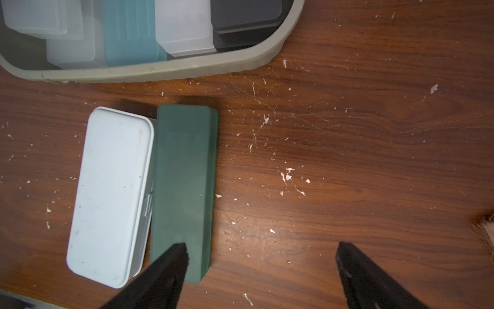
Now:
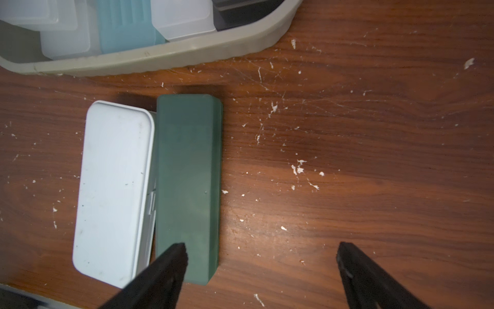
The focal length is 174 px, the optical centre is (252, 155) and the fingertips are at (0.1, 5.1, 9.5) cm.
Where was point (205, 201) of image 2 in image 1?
[199, 204]
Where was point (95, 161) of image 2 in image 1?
[95, 164]
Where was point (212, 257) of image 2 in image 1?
[205, 258]
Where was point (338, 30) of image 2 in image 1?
[324, 53]
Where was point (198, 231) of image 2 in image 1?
[192, 233]
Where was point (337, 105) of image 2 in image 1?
[322, 120]
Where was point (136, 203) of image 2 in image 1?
[133, 204]
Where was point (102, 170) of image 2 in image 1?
[101, 173]
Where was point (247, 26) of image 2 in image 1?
[244, 50]
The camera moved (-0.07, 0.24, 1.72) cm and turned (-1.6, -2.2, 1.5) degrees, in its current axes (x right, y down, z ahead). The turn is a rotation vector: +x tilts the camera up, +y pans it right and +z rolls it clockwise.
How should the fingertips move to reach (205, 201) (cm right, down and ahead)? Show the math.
Same point in image 1: (199, 204)
Lens distortion: small
With the camera's turn undone = (199, 204) rotated by (1.6, 2.2, -1.5) degrees = (208, 200)
Disparity in x = 208 - 205 = 3 px, too small to triangulate
Depth by eye ≈ 18.9 cm
Right of the camera ≈ -5.2 cm
Down from the camera ≈ 4.7 cm
From the fingertips = (right, down, depth) - fingertips = (-5.2, 4.7, 18.9) - (0.1, 5.1, 9.5) = (-5.3, -0.4, 9.4) cm
Would the fingertips close on that exact spot? no
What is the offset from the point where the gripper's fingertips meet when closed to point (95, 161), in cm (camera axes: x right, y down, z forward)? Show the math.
Same point in image 1: (95, 164)
Lens distortion: small
With the camera's turn undone = (95, 164) rotated by (1.6, 2.2, -1.5) degrees = (107, 163)
Disparity in x = 107 - 95 = 12 px
Pixels from centre = 107 - 252 = -145 px
Depth = (focal length · move right - pixels from centre · move ahead) / disparity = (174 · (-0.07) - (-145) · 1.72) / 12 = (-12.18 - (-249.4)) / 12 = 237.22 / 12 = 19.8 cm
Right of the camera ≈ -18.1 cm
Down from the camera ≈ 0.6 cm
From the fingertips = (right, down, depth) - fingertips = (-18.1, 0.6, 19.8) - (0.1, 5.1, 9.5) = (-18.2, -4.5, 10.3) cm
Would the fingertips close on that exact spot? no
